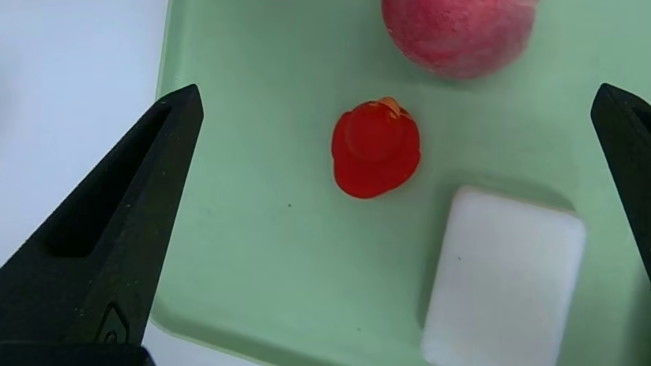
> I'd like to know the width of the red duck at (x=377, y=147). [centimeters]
4.7 cm, roughly.
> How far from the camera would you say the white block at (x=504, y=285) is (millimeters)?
Around 231 mm.
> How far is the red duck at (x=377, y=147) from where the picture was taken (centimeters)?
Somewhere near 24.1 cm.
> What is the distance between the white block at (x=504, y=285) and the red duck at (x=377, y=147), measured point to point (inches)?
3.3 in or so.
